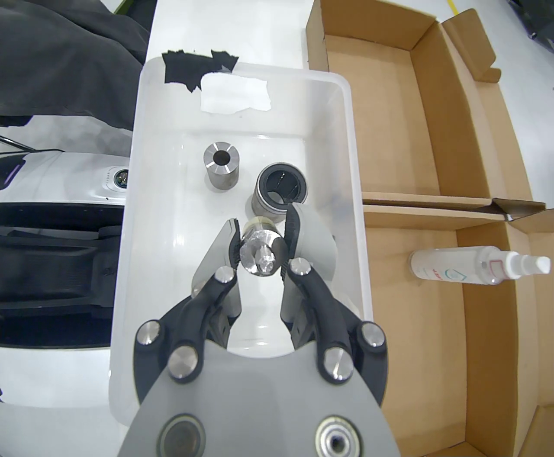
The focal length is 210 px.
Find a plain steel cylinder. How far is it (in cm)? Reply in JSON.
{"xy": [222, 157], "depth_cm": 22.9}
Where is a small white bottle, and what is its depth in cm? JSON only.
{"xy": [474, 264], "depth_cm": 19.5}
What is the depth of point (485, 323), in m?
0.252
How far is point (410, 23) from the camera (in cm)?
30.9
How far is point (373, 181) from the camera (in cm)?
29.7
